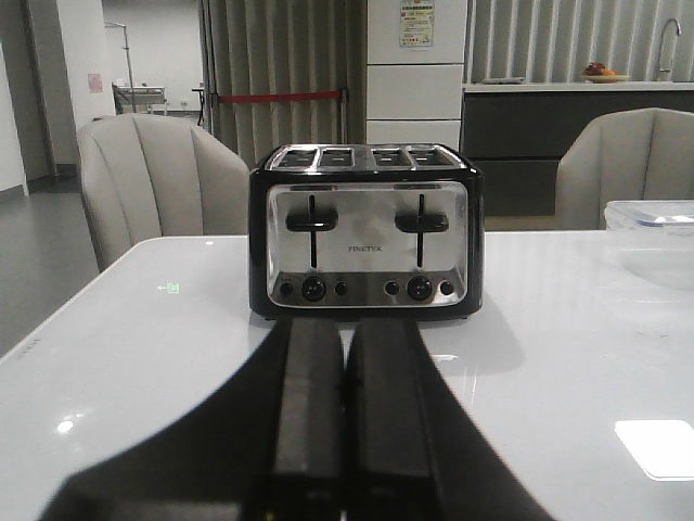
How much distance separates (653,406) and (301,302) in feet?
1.120

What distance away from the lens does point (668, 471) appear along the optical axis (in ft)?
1.235

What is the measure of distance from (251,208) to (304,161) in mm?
105

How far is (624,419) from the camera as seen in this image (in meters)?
0.433

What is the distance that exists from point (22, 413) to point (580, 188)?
156.3 cm

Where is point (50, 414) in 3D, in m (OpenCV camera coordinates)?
(-0.251, 0.150, 0.452)

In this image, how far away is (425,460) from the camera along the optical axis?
0.229ft

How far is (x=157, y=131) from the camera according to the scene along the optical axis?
1.588 metres

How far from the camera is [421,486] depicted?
66 millimetres

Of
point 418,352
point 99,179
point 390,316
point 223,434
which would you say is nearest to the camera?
point 223,434

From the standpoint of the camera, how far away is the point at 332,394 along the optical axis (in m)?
0.087

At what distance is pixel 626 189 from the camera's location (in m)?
1.651

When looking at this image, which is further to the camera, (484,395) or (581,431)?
(484,395)

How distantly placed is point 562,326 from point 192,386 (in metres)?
0.397

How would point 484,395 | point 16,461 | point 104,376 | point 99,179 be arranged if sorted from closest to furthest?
point 16,461
point 484,395
point 104,376
point 99,179

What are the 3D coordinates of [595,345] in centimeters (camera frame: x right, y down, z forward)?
(25.5, 11.2, 55.1)

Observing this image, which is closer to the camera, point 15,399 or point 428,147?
point 15,399

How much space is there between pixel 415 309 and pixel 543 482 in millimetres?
239

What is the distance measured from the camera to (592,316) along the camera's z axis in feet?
2.031

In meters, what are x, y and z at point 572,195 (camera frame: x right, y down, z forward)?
(0.683, -0.123, 1.630)

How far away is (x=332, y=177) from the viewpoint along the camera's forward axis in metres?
0.554

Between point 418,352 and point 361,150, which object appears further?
point 361,150

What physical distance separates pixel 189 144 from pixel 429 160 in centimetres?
117.3
